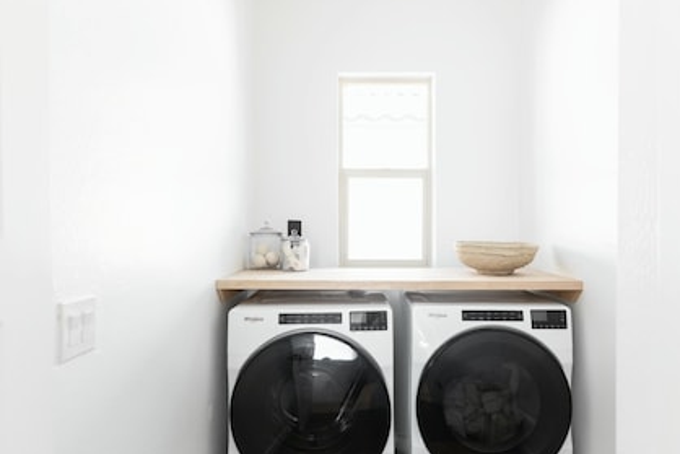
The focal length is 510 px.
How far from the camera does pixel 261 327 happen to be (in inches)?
81.4

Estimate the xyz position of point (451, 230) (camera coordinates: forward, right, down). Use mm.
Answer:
(2996, 661, 23)

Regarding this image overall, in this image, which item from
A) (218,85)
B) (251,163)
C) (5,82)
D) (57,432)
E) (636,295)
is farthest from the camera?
(251,163)

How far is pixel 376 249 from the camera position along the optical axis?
312 cm

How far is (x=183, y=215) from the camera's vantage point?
1.75 metres

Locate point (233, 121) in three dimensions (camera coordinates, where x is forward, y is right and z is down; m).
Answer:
(2.49, -0.50, -0.49)

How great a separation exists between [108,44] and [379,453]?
1.68 meters

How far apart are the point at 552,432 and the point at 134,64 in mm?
1978

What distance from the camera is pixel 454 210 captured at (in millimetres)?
3003

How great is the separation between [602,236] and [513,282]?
0.39 m

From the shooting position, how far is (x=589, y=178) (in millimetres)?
2081

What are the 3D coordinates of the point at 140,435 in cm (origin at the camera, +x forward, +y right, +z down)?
(137, -53, 56)

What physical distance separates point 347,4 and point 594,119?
1.66 m

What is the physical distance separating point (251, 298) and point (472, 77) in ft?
5.95

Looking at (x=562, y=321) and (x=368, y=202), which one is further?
(x=368, y=202)

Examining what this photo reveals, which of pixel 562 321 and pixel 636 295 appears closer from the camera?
pixel 636 295

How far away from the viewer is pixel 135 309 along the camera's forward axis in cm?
137

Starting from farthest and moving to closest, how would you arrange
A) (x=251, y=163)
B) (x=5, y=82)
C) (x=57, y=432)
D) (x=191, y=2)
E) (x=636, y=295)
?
(x=251, y=163) > (x=191, y=2) > (x=57, y=432) > (x=636, y=295) > (x=5, y=82)

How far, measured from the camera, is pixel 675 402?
2.20ft

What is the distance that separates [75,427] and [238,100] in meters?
1.86

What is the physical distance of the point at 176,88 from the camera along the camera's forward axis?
5.61ft

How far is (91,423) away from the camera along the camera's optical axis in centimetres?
112

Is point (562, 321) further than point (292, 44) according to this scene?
No
